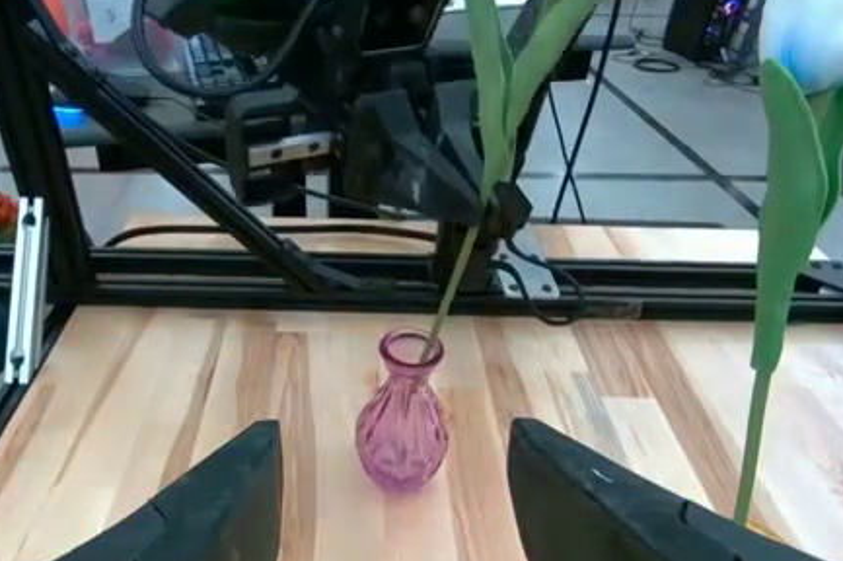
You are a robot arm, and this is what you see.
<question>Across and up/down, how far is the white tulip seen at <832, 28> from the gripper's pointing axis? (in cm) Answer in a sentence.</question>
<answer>The sideways and vertical offset from the gripper's axis to the white tulip seen at <832, 28> is 12.4 cm to the right and 7.7 cm up.</answer>
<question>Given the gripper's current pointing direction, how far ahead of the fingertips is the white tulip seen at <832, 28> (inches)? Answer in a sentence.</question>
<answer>Along the tool axis, the white tulip seen at <832, 28> sits beyond the tool tip by 3.6 in.</answer>
